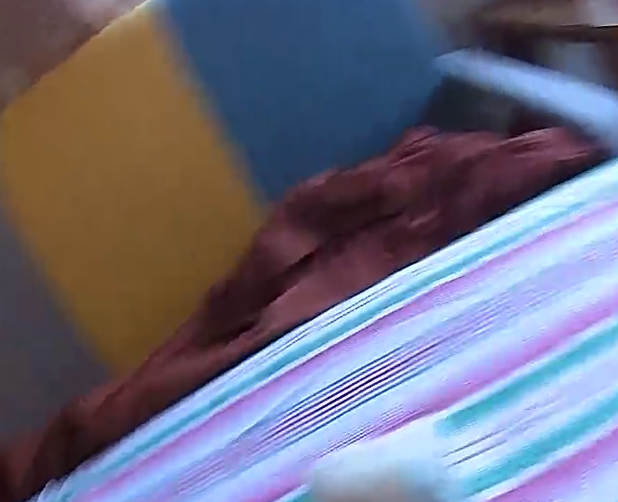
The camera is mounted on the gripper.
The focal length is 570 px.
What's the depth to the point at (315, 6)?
The point at (315, 6) sits about 0.879 m away.
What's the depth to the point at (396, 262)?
The point at (396, 262) sits about 0.572 m away.
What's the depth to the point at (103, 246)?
The point at (103, 246) sits about 0.936 m away.
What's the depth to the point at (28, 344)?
The point at (28, 344) sits about 0.971 m away.
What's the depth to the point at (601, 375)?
The point at (601, 375) sits about 0.266 m away.
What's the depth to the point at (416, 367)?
The point at (416, 367) sits about 0.346 m away.
